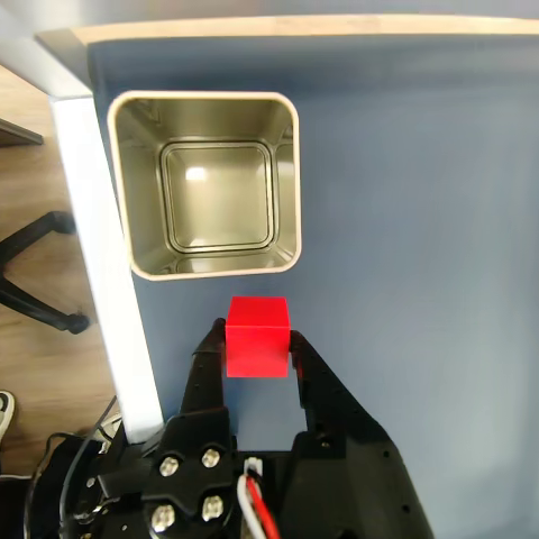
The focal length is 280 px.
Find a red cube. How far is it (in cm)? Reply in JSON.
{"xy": [246, 336], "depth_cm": 13.8}
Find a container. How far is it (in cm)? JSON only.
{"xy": [206, 162], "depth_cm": 19.0}
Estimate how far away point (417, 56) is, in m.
0.206
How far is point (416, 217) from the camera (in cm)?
22.9
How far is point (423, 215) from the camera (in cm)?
23.0
